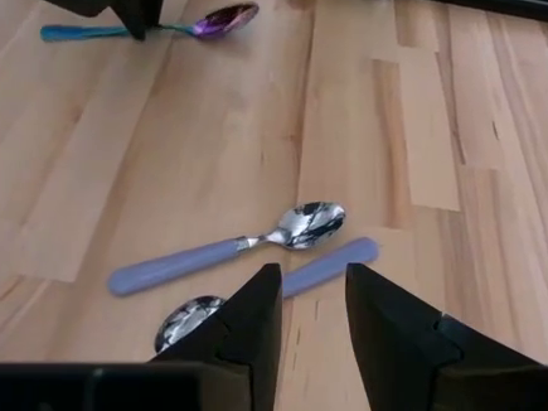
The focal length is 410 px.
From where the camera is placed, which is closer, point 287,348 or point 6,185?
point 287,348

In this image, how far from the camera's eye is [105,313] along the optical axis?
26.0 centimetres

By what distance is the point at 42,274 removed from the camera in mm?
269

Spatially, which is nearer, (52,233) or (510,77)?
(52,233)

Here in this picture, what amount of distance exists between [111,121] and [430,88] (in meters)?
0.306

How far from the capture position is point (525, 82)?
1.427 ft

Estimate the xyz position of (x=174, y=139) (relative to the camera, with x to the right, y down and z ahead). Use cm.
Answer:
(-8.2, -5.5, 34.0)

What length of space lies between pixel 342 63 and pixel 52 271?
0.322 m

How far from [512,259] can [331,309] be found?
0.508 feet

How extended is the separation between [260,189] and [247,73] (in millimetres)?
134

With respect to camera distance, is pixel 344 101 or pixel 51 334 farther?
pixel 344 101

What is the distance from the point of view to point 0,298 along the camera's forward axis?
10.15 inches

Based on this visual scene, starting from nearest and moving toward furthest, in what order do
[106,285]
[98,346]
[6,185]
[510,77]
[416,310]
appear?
[416,310], [98,346], [106,285], [6,185], [510,77]

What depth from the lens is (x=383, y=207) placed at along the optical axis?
328 millimetres

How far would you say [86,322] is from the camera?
256 millimetres

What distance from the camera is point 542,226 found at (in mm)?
336

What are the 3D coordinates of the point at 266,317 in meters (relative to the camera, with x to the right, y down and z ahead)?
(-0.001, 0.020, 0.074)

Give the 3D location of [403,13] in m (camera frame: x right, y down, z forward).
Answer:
(0.153, -0.227, 0.478)

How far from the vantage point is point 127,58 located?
0.385 metres

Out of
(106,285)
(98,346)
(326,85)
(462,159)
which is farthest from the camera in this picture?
(326,85)

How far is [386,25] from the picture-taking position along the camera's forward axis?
460 millimetres

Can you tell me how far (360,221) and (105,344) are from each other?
0.650 ft

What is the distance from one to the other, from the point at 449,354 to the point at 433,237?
0.904 feet
